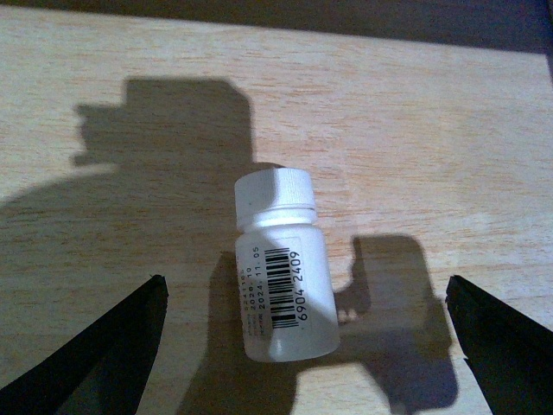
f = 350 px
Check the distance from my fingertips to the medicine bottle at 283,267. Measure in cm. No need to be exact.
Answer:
about 1 cm
